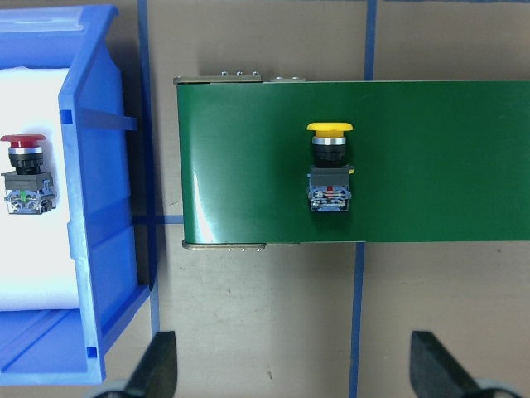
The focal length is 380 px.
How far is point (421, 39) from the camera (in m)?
0.406
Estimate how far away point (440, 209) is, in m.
0.366
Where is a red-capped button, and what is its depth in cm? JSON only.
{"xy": [19, 140], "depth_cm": 36.5}
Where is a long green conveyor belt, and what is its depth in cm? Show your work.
Position in the image: (439, 149)
Edges: (353, 82), (355, 240)
Size in pixels = √((355 − 353)² + (240 − 82)²) = 158 px
Physical size ≈ 14.7 cm
Depth = focal length × physical size ÷ size in pixels = 380 × 14.7 ÷ 158 = 35.4 cm
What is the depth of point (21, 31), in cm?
34.1
